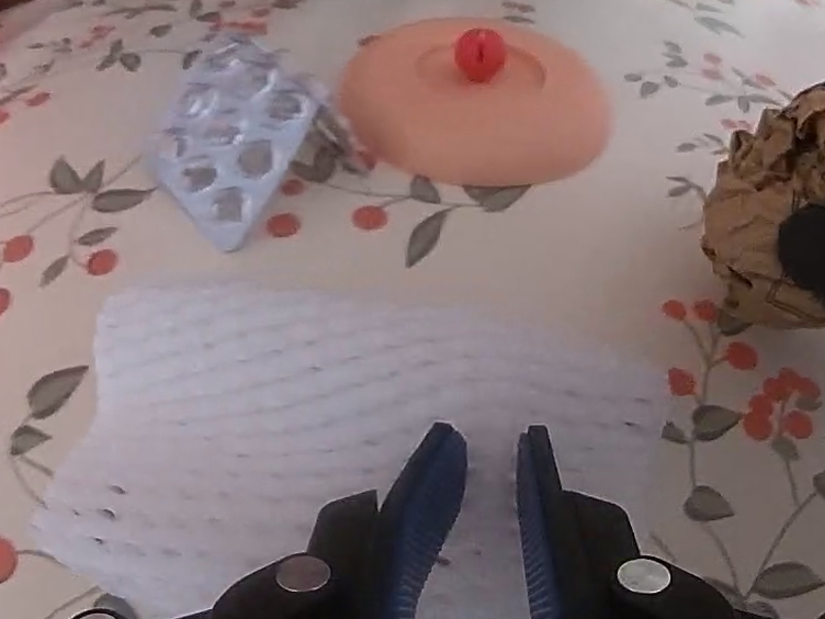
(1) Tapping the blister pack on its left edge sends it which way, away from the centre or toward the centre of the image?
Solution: toward the centre
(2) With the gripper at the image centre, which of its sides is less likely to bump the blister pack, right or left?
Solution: right
